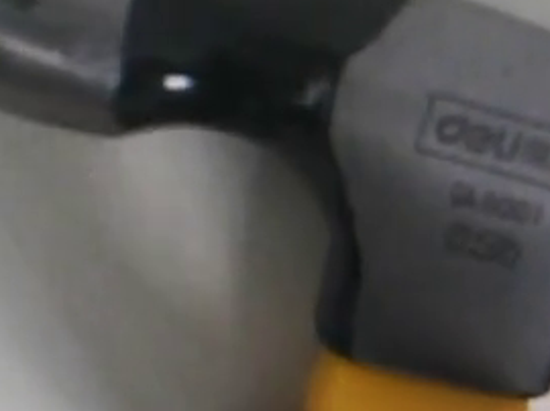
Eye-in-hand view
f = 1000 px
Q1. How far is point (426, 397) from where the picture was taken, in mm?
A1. about 100 mm

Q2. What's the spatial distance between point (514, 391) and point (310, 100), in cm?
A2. about 3.6 cm

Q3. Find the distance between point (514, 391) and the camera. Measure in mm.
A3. about 100 mm

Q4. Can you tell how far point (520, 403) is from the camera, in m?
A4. about 0.102 m

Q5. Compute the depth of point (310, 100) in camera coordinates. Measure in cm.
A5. about 9.4 cm

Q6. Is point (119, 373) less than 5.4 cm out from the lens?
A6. no

